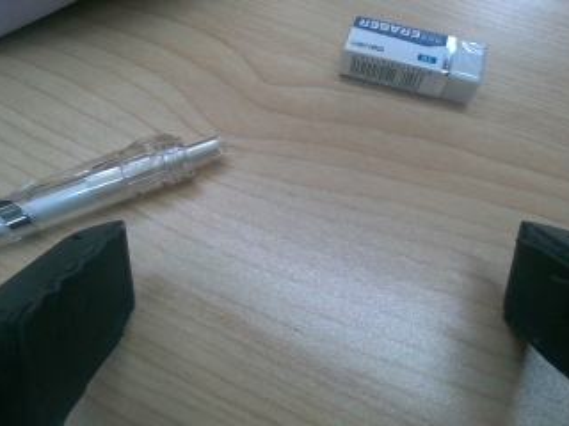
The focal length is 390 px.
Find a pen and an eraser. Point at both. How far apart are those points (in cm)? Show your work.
Pen: pixel (59, 205), depth ≈ 10.1 cm
Eraser: pixel (413, 55), depth ≈ 12.1 cm
Offset in the image plane ≈ 11.0 cm
Depth offset = 12.1 - 10.1 = 2.0 cm
Distance = √(offset in the image plane² + depth offset²) = √(11.0² + 2.0²) = 11.2 cm
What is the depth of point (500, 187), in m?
0.11
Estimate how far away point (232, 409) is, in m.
0.09
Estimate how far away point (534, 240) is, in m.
0.08
